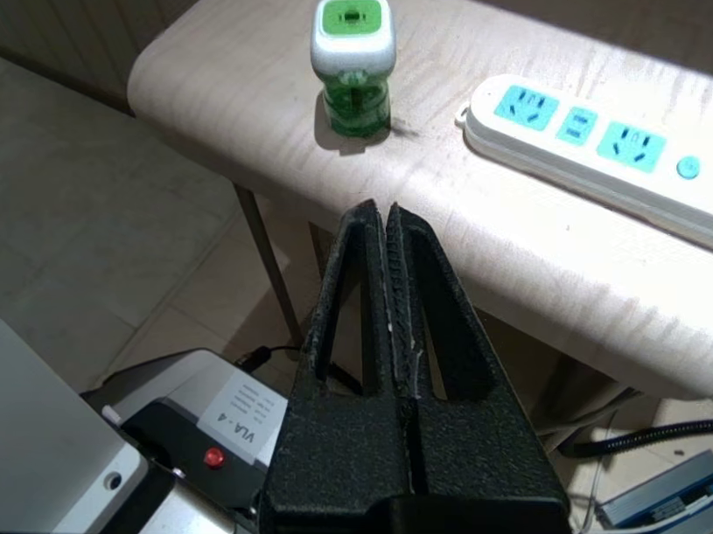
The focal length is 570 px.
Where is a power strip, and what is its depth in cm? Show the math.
Position in the image: (649, 170)
Endpoints: (586, 197), (621, 114)
Apparent size = √((621 - 586)² + (197 - 114)²) = 90 px
Real size ≈ 5.3 cm
Depth = focal length · real size / apparent size = 570 · 5.3 / 90 = 33.6 cm
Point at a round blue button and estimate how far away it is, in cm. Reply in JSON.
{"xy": [688, 166], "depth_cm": 31.6}
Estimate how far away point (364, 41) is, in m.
0.32
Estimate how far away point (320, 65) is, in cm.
33.0
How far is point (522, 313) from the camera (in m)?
0.35
